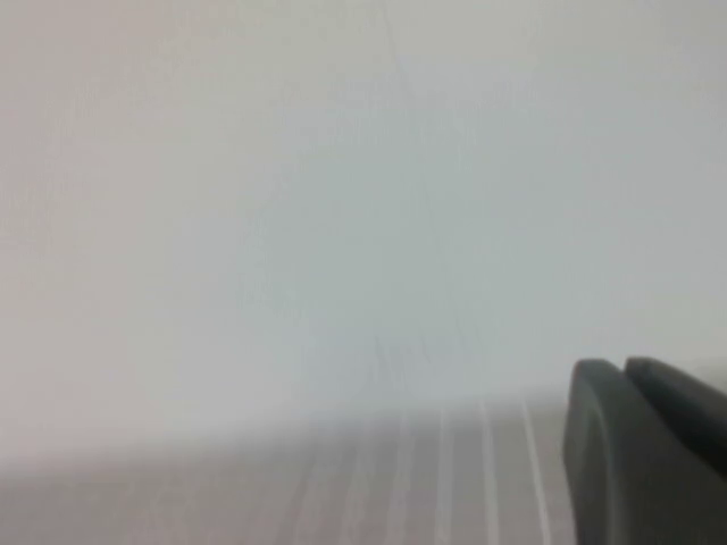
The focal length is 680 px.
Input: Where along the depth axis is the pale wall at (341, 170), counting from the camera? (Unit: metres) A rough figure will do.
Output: 0.71 metres.
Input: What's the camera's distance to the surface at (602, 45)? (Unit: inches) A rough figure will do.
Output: 24 inches.
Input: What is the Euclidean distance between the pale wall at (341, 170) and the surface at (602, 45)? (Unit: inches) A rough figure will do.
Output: 11 inches.
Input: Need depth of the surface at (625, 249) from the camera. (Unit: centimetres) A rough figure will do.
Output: 71 centimetres.
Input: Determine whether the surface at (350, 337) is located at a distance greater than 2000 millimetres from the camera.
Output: Nope.
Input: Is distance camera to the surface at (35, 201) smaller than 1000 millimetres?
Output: Yep.
